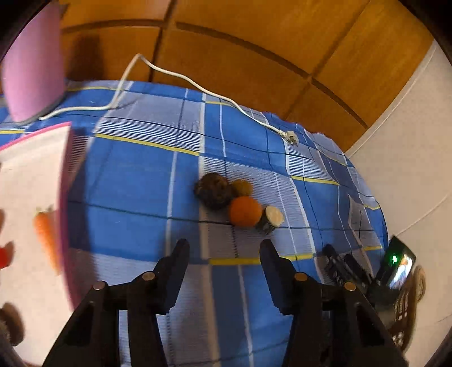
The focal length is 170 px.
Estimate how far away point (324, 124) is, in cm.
49.2
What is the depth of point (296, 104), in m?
0.427
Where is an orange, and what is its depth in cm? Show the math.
Position in the image: (245, 211)
Endpoints: (228, 211), (262, 211)
Size in the image = 262 - 228 = 34 px
Real size ≈ 3.9 cm
Distance = focal length · real size / size in the image = 170 · 3.9 / 34 = 19.5 cm
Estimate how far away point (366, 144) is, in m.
0.522
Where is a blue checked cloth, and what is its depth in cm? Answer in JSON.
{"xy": [138, 158], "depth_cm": 20.7}
